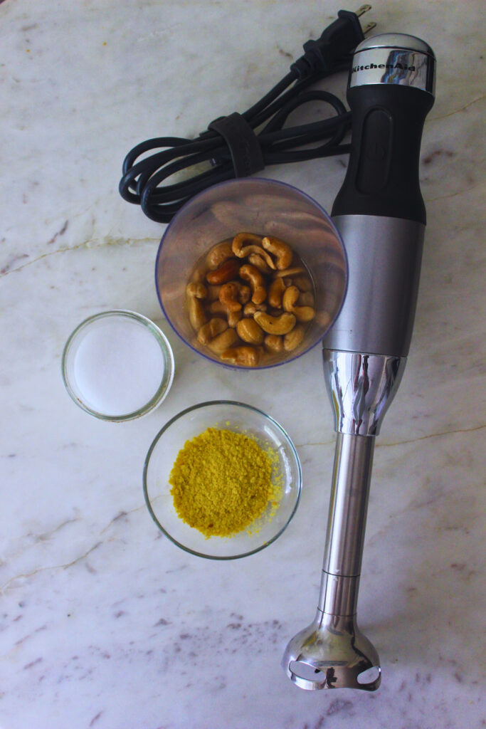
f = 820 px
Prompt: 10 centimetres: is the glass dish of salt wider than that?
Response: no

Prompt: 7.1 centimetres: is the clear plastic container wider than that?
Response: yes

Prompt: 20 centimetres: is the small glass bowl at [238, 425] wider than that?
Response: no

Prompt: Estimate the actual length of the immersion blender. Use centimeters.
Response: about 36.1 centimetres

Prompt: Could you estimate how far the glass dish of salt is from the camera (centimeters)?
Response: about 50.6 centimetres

Prompt: How long do you think the cashew nut at [196, 305] is (centimeters)?
Response: about 2.8 centimetres

